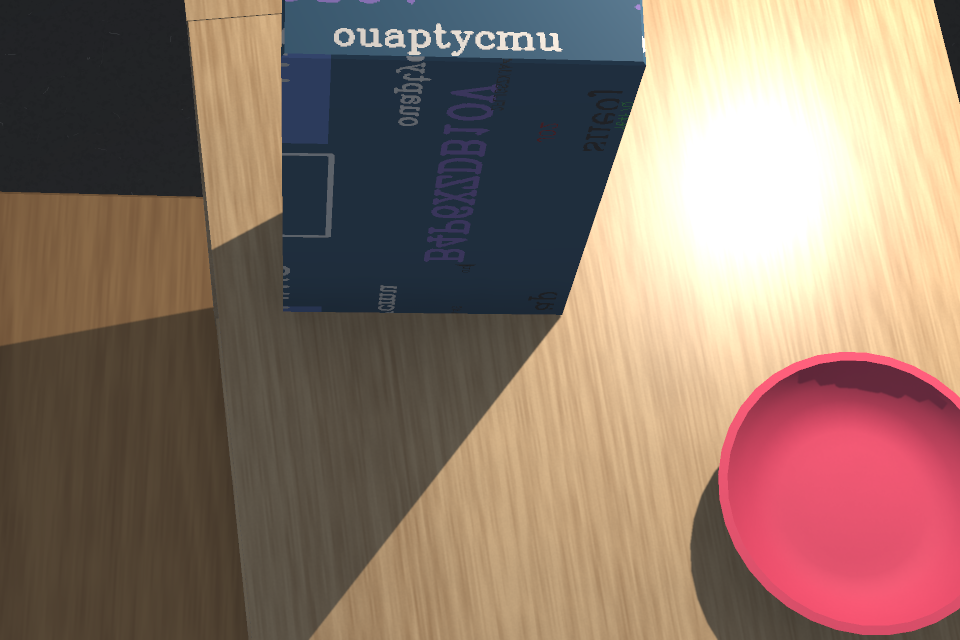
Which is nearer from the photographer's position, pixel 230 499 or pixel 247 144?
pixel 247 144

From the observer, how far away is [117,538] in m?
0.944

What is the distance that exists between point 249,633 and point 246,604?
1.4 centimetres

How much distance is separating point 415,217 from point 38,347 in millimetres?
418

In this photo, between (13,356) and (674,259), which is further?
(13,356)

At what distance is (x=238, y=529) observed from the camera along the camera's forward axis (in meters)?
0.940

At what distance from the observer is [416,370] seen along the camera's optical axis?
26.49 inches

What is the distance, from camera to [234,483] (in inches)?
37.33

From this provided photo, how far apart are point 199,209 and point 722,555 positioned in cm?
43.3

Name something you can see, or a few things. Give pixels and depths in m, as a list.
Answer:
- box (448,149): 0.565 m

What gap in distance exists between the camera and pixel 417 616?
64.2cm

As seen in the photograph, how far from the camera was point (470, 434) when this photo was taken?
2.186 ft

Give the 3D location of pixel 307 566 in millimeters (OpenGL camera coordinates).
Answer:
(-55, -78, -645)

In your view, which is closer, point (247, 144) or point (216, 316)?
point (247, 144)

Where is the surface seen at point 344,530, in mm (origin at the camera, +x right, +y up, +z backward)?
(-43, -68, -651)

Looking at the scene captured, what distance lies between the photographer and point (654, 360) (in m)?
0.682

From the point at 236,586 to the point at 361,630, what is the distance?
12.28 inches

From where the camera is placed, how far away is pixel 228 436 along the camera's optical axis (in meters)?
0.956
